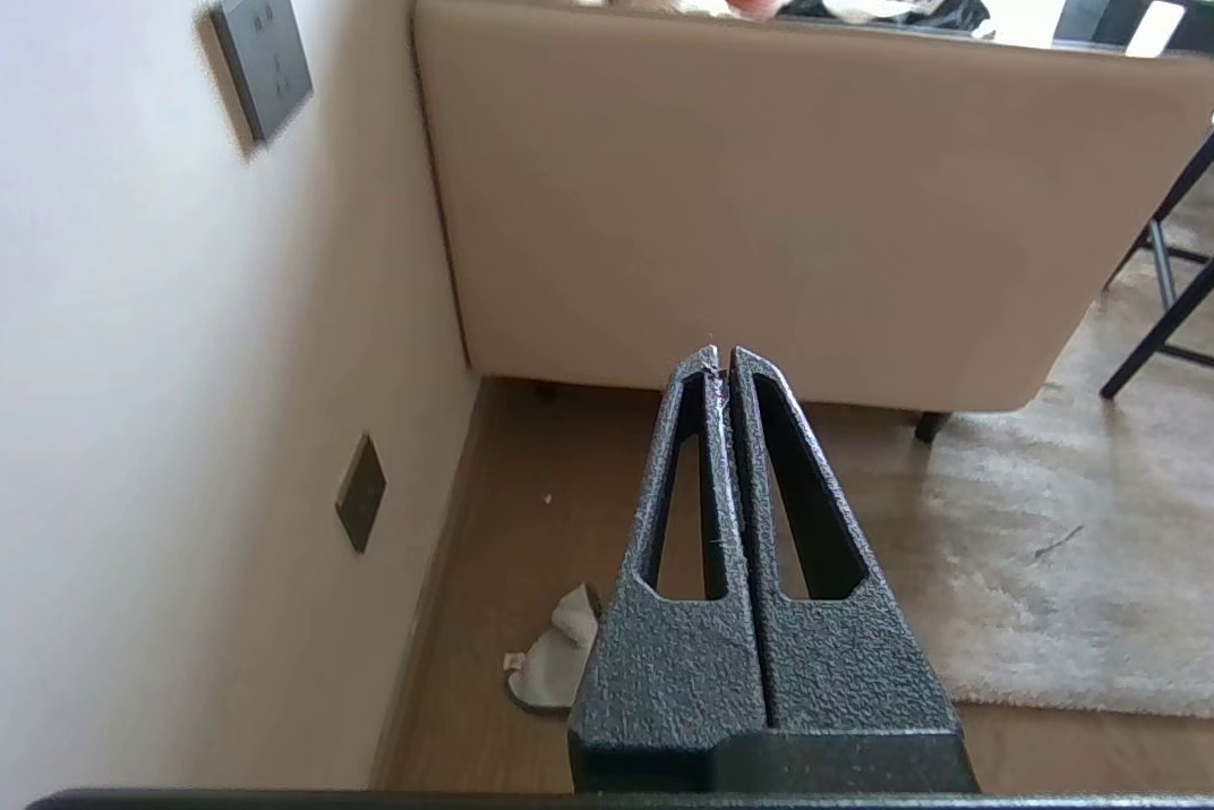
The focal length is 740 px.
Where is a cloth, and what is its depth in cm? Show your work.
Location: (557, 658)
Edges: (529, 709), (568, 591)
Apparent size = √((568 - 529)² + (709 - 591)²) = 124 px
Physical size ≈ 15.8 cm
Depth = focal length · physical size / apparent size = 740 · 15.8 / 124 = 94.3 cm
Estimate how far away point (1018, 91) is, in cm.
73.8
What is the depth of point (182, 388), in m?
0.402
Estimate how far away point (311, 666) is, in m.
0.605
